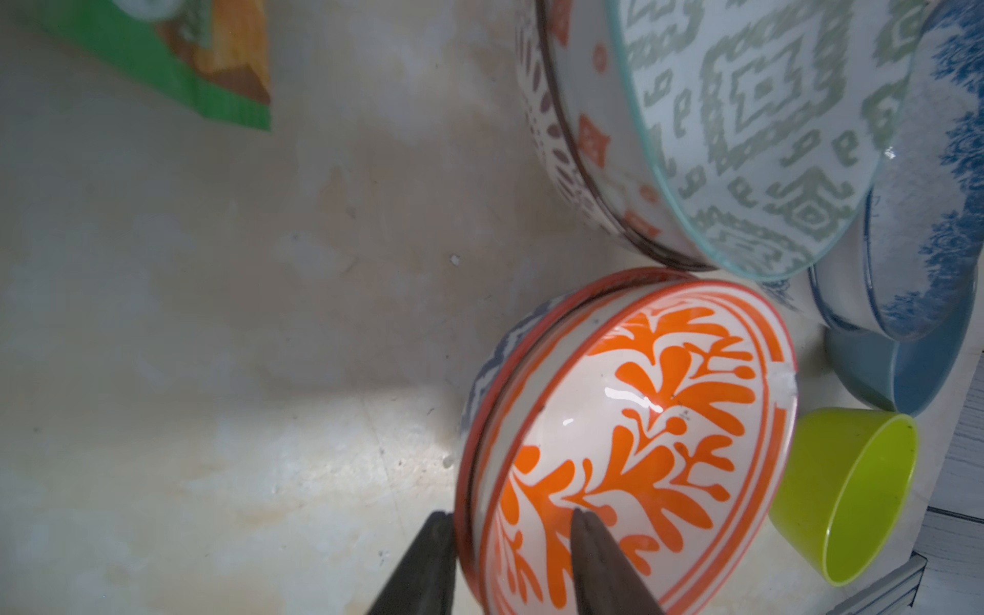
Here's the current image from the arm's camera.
depth at the grey-green geometric bowl at (756, 106)	12 centimeters
the orange-diamond bowl at (581, 138) sideways correction	Right: 2 centimeters
Up/down (gripper camera) from the gripper axis to the grey-green geometric bowl at (756, 106)	Up
axial distance tip to the orange-diamond bowl at (581, 138)	2 centimeters
the orange leaf-patterned bowl at (639, 442) L/R of the fingertips	Right
